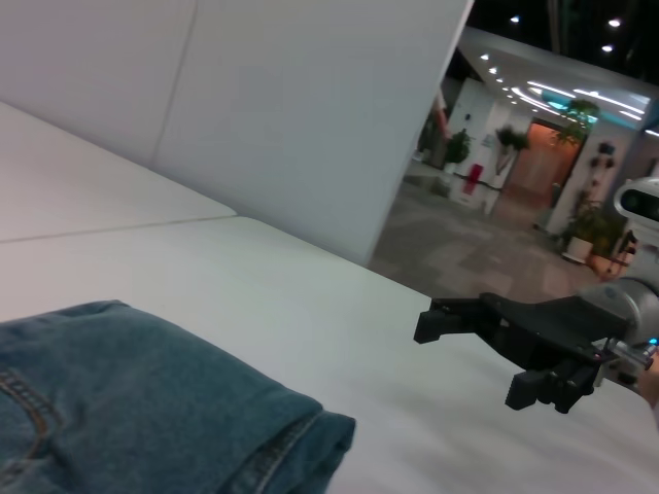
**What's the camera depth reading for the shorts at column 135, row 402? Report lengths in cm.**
It's roughly 31.8cm from the lens.

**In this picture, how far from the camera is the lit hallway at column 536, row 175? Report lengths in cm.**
Looks like 556.0cm.

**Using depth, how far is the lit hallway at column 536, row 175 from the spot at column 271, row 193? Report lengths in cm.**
~505.1cm

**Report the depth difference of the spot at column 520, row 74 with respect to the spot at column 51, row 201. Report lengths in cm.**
I'd say 473.6cm.

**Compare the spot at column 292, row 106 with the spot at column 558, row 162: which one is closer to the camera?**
The spot at column 292, row 106 is closer.

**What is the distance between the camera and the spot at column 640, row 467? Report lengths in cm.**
Depth: 54.3cm.

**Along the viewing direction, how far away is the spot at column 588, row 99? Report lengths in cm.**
Maybe 534.2cm.

